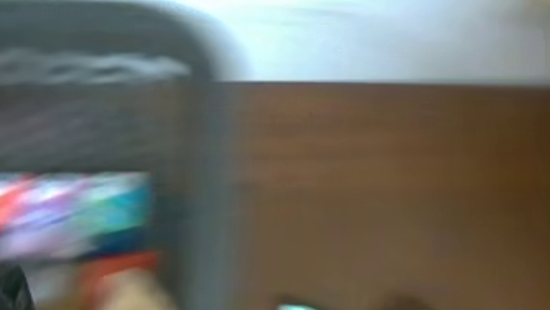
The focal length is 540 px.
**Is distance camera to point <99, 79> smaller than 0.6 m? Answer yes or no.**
Yes.

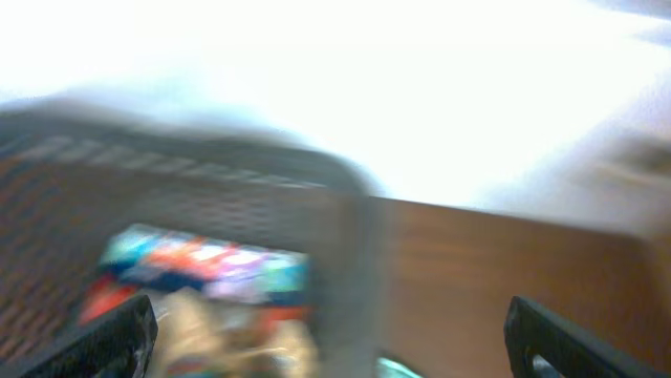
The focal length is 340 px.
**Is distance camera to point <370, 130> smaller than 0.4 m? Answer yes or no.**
No.

